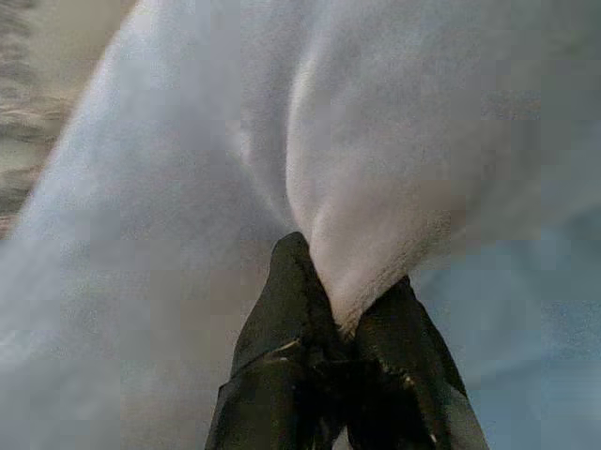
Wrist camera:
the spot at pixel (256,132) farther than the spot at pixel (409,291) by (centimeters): 3
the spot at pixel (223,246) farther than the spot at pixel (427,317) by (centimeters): 4
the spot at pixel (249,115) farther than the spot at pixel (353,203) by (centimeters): 3
